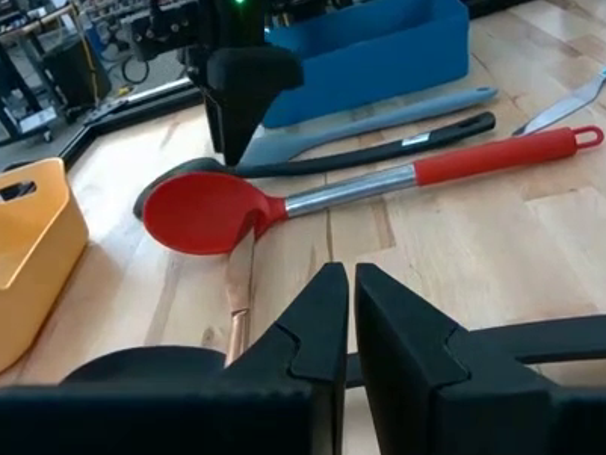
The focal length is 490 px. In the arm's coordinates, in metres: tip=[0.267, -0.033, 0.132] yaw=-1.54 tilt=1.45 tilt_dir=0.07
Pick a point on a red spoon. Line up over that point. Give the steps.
Red spoon: at (198, 207)
Spot straight below the gripper: below the picture
Offset right in the picture: about -0.121 m
Offset up in the picture: about 0.246 m
Picture right, in the arm's axes = (cos(yaw), sin(yaw)) = (cos(-1.54), sin(-1.54)) = (0.031, -1.000)
Picture up, in the arm's axes = (-sin(yaw), cos(yaw)) = (1.000, 0.031)
Move = offset right * picture right + offset up * picture up = -0.121 * (0.031, -1.000) + 0.246 * (1.000, 0.031) = (0.242, 0.129) m
Goal = tip + move = (0.267, -0.033) + (0.242, 0.129) = (0.509, 0.096) m
Length of the move = sqrt(0.242^2 + 0.129^2) = 0.274 m
Lined up before moving (within 0.02 m)? 0.274 >= 0.02, so no
